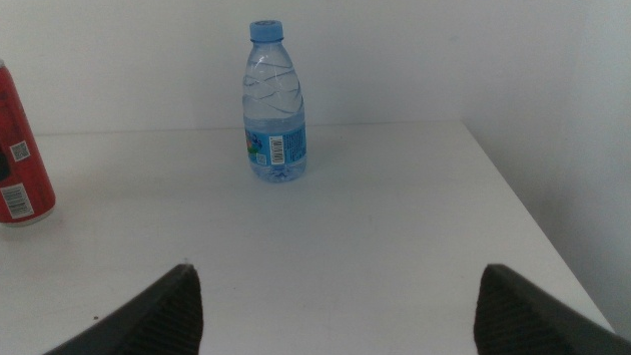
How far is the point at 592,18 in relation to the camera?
56.8 cm

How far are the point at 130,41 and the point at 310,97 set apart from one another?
24.1 cm

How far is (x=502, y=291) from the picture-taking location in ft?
0.34

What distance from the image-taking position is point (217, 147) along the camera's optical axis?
1.930ft

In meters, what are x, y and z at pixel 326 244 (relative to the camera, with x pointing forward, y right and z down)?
(0.405, 0.009, 0.060)

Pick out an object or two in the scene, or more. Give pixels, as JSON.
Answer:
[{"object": "water bottle", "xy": [273, 103]}]

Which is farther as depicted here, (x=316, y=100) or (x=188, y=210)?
(x=316, y=100)

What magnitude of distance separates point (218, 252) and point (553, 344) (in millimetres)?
342

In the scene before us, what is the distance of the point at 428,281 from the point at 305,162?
0.23 meters

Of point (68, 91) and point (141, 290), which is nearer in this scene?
point (141, 290)

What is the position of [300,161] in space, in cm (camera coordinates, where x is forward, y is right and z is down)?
(50.6, -1.6, -1.7)

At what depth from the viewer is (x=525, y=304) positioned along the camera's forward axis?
9.4 centimetres

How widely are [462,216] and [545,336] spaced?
366 millimetres

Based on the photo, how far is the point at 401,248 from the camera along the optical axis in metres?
0.40

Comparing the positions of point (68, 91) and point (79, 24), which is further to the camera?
point (68, 91)

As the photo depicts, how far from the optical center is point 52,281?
1.214 ft

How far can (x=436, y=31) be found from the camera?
582mm

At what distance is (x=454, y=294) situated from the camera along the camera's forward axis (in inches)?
13.69
